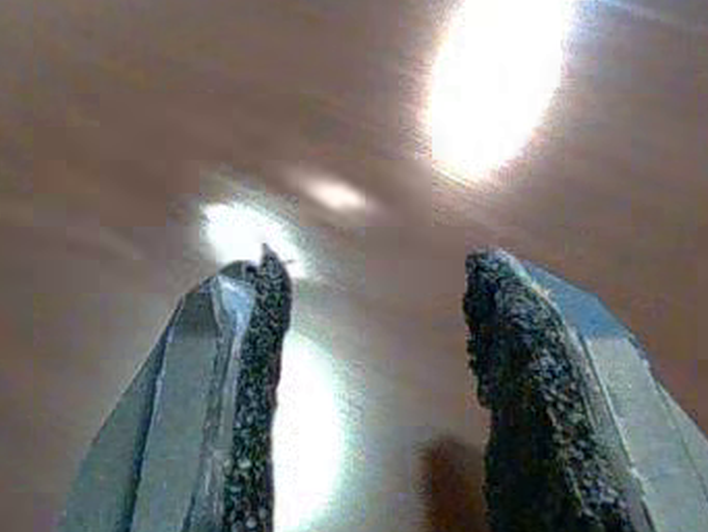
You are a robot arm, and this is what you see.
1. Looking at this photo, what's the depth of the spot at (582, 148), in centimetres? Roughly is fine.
19 cm
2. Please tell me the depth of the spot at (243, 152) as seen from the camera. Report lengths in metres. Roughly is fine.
0.17 m
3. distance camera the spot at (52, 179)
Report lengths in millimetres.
154 mm
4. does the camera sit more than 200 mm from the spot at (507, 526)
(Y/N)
N
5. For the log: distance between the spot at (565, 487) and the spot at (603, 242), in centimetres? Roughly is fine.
9 cm
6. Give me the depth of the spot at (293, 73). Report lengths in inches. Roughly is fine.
7 in
